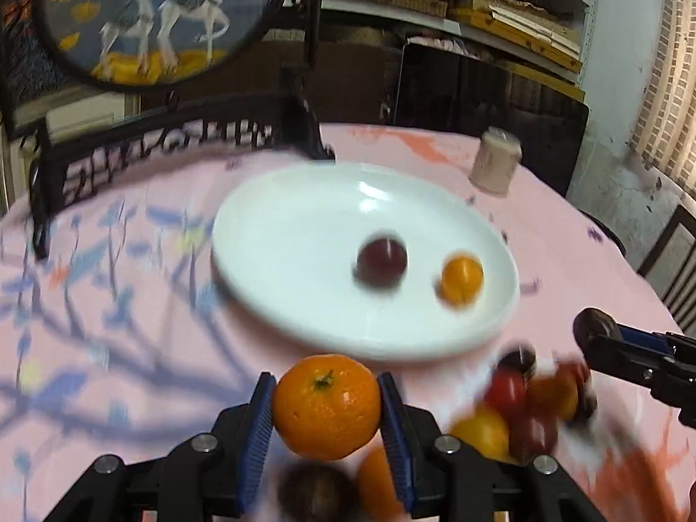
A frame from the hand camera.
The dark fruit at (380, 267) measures 4 centimetres across.
